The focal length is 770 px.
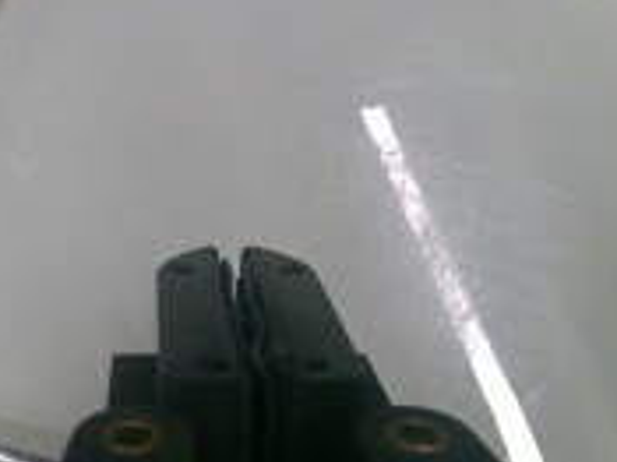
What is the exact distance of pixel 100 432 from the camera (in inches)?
2.68

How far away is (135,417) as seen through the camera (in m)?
0.071

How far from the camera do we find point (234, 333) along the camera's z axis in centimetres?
8.7

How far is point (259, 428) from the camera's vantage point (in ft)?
0.269

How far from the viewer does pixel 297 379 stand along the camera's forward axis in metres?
0.077

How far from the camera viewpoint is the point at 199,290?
9.4 cm

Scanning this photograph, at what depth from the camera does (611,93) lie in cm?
19.9

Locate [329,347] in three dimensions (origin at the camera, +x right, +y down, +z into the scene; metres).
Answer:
(0.002, 0.012, 0.083)

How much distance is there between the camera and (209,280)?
0.097 meters

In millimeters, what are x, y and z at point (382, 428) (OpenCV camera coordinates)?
(7, 18, 73)

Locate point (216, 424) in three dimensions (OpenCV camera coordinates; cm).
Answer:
(-0.9, 2.0, 7.7)

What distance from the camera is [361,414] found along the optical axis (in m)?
0.075
